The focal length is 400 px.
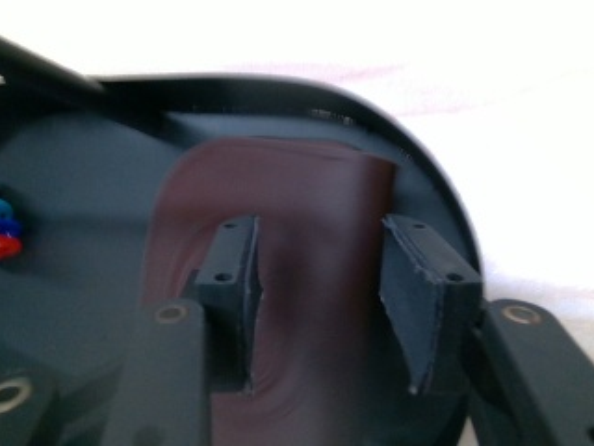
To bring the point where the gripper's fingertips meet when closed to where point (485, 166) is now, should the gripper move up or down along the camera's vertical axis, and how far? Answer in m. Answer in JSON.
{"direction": "up", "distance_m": 0.025}

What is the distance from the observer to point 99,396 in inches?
2.45

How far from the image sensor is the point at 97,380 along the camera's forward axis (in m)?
0.063

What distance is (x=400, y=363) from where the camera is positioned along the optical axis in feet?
0.449

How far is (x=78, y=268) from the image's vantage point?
193mm

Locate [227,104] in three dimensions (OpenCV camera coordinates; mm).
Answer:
(-29, -50, 168)

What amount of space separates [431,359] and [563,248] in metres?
0.079

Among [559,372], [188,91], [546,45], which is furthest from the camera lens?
[188,91]

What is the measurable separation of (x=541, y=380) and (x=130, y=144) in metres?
0.186

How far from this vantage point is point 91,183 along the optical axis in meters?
0.197

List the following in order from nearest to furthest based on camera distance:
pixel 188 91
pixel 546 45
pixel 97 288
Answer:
pixel 546 45
pixel 188 91
pixel 97 288

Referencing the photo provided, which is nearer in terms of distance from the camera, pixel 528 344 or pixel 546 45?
pixel 528 344

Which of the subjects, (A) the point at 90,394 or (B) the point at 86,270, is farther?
(B) the point at 86,270

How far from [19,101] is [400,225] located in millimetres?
216

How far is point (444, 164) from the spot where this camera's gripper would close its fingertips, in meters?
0.060

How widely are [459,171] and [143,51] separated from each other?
0.160 m

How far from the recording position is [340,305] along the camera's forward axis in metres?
0.093

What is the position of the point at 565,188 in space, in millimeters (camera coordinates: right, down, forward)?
(84, -11, 127)

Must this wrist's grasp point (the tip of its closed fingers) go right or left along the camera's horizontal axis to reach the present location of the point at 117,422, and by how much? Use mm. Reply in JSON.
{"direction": "left", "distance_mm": 27}

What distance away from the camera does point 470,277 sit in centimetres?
7.1

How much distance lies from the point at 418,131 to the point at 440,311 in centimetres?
9.1

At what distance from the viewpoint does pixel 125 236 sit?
0.184 metres

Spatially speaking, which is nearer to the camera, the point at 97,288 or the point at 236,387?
the point at 236,387

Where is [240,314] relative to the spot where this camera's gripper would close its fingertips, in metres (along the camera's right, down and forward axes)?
(-0.016, 0.010, -0.041)

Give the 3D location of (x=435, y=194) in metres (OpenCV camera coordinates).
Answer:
(0.047, -0.010, 0.138)

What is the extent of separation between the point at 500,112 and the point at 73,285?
19.8 cm

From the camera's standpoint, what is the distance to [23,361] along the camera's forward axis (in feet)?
0.655
